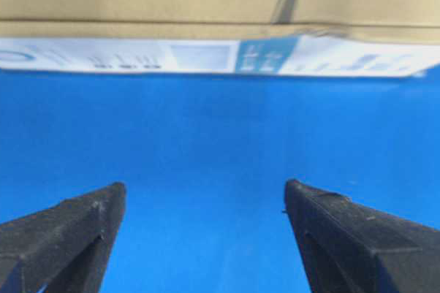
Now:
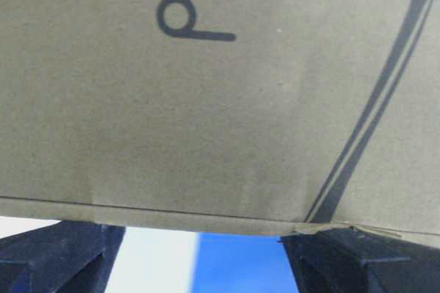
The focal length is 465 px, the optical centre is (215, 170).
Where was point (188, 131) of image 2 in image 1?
out of view
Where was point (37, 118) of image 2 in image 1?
out of view
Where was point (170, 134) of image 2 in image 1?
out of view
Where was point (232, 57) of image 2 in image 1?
out of view
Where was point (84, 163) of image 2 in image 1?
out of view
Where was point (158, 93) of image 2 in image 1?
out of view
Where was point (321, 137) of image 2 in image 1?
out of view
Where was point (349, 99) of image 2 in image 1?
out of view
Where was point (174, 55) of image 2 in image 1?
out of view
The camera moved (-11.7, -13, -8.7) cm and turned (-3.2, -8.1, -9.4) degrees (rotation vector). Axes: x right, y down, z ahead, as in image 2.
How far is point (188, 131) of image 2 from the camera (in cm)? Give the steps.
Same point in image 1: out of view, so can't triangulate
Depth by eye ≈ 12.1 cm
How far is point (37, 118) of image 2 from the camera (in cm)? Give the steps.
Same point in image 1: out of view, so can't triangulate
Depth by eye ≈ 11.9 cm
